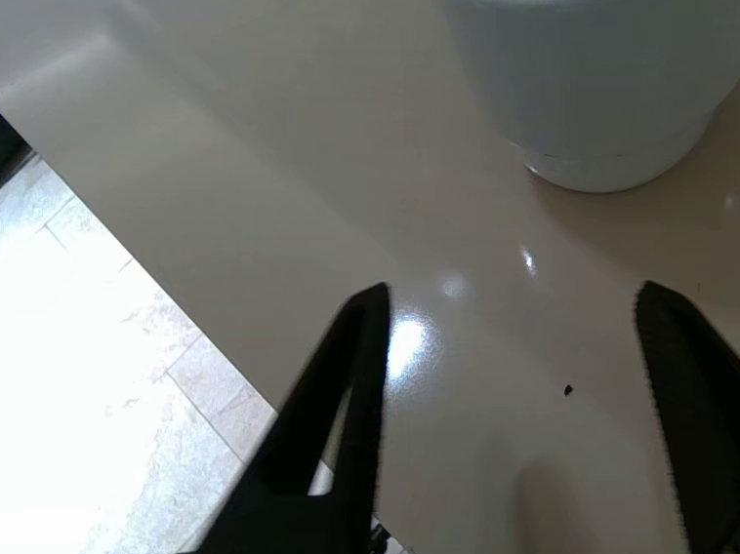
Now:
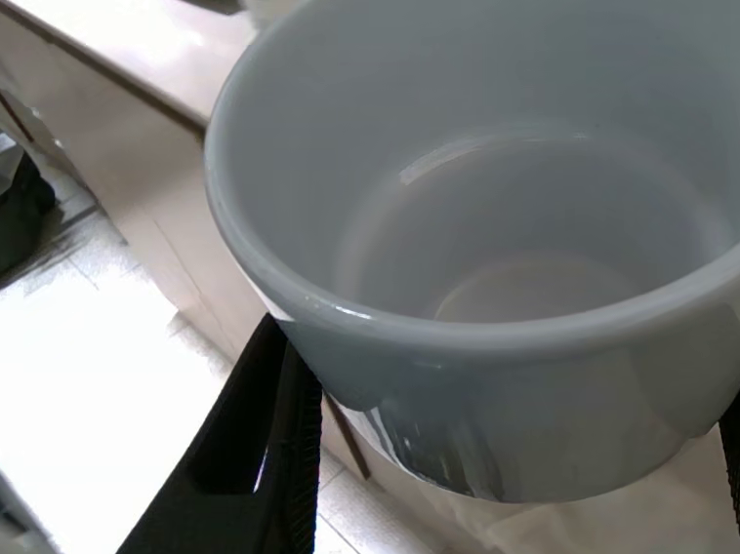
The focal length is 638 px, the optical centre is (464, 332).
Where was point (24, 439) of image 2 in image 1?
[40, 345]
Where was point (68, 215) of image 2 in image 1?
hidden
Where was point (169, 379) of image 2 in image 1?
hidden
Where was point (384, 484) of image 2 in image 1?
hidden
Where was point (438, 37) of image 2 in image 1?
out of view
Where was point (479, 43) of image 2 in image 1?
out of view
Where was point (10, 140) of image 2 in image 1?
out of view
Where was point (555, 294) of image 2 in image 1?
out of view
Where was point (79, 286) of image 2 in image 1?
hidden
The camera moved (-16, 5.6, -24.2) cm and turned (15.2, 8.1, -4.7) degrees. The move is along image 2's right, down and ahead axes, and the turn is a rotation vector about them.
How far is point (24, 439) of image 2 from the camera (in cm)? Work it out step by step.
Same point in image 1: (40, 345)
Lens distortion: small
With the camera's turn undone = (40, 345) rotated by (-15.2, -8.1, 4.7) degrees = (-132, 486)
Shift in x = -132 − 24 = -156 px
Pixels from centre = -132 − 464 = -596 px
Depth = (focal length × move right − pixels from centre × move ahead) / shift = (638 × (-16) − (-596) × (-24.2)) / (-156) = (-10208 − 14423.2) / (-156) = -24631.2 / (-156) = 157.9 cm
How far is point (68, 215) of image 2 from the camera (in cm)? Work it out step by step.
Same point in image 1: hidden, so can't triangulate
Depth ≈ 210.8 cm
